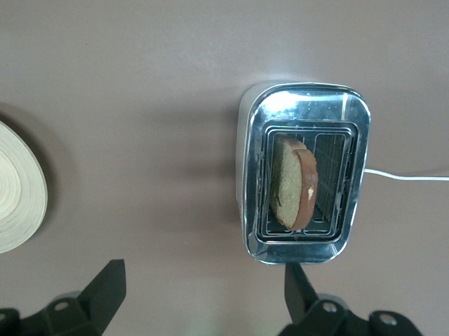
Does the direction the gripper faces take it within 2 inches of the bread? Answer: no
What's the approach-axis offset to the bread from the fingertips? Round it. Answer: 6 inches.
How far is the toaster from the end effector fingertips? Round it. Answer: Estimated at 9 inches.
